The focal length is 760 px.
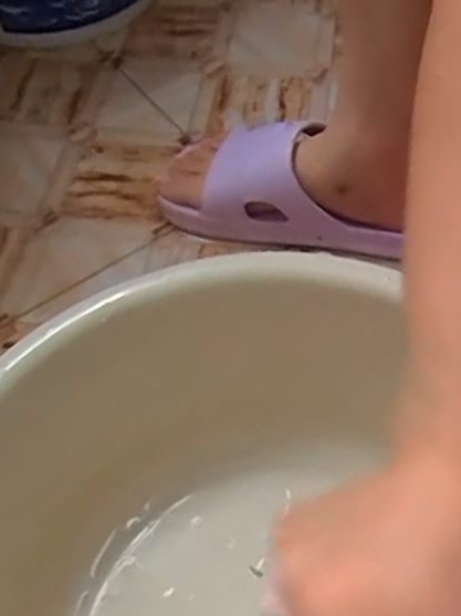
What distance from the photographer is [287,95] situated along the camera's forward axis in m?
0.693

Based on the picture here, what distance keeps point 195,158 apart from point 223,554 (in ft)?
1.010

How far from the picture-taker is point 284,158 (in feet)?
1.829

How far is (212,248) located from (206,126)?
147 millimetres

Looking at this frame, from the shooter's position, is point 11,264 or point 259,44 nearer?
point 11,264

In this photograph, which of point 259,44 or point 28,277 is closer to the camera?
point 28,277

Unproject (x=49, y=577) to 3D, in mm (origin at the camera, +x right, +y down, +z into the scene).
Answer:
(-100, 147, 445)

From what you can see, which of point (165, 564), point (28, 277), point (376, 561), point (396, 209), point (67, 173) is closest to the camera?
point (376, 561)

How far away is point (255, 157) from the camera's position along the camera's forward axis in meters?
0.567

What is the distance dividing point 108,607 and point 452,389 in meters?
0.257

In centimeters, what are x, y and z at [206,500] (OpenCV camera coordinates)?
(-1.5, 12.0, 50.1)

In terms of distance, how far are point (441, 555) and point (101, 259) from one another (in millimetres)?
388

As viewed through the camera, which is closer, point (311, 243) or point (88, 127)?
point (311, 243)

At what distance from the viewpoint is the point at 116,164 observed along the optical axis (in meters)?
0.662

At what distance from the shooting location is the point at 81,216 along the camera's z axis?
0.636 m

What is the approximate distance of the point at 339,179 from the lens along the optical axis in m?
0.544

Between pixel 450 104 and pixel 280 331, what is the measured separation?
0.689 feet

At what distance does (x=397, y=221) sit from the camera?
0.547m

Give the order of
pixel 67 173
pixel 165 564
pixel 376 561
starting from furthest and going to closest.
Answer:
1. pixel 67 173
2. pixel 165 564
3. pixel 376 561

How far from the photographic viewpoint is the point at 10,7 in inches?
28.23

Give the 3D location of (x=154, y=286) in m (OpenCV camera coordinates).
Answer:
(-0.043, -0.013, 0.431)

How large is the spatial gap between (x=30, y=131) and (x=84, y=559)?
393mm

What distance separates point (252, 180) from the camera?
1.857ft
